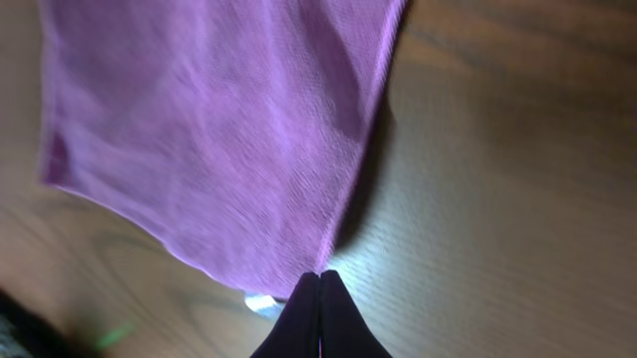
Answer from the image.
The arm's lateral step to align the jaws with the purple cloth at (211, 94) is 2.6 inches to the left.
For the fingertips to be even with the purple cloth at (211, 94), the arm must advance 5.4 inches.
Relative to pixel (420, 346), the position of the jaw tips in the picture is higher.
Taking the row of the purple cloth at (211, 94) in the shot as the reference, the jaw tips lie below it.
